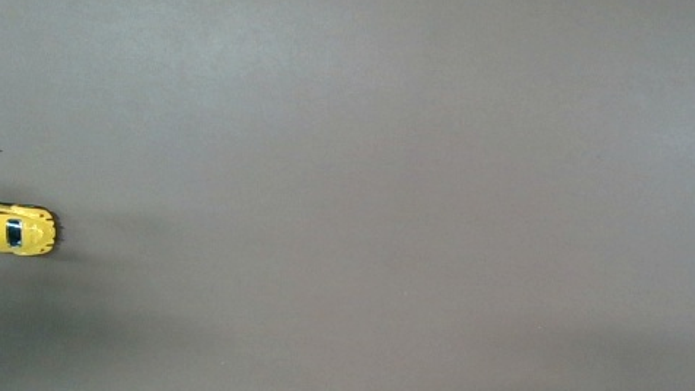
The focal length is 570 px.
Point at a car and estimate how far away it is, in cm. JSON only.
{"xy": [2, 225], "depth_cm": 51.9}
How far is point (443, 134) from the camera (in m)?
0.52
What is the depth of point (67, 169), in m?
0.53
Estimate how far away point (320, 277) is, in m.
0.55
